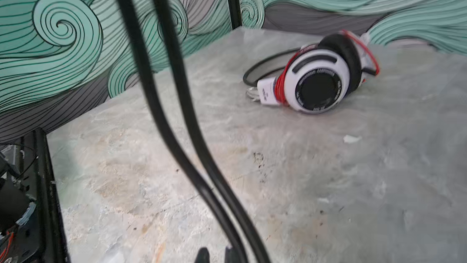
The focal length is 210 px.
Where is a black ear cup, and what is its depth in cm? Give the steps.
Pixel: (337, 43)
Opposite edges: (329, 35), (359, 83)
Size in the image = √((359 - 329)² + (83 - 35)²) = 57 px
True size ≈ 9.2 cm
Depth = focal length · true size / size in the image = 210 · 9.2 / 57 = 33.9 cm
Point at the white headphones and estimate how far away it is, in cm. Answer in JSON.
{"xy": [324, 71], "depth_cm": 31.2}
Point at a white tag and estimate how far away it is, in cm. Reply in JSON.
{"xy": [267, 83], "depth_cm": 37.1}
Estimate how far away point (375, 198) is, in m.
0.25
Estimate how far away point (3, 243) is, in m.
0.31
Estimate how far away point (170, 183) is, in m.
0.34
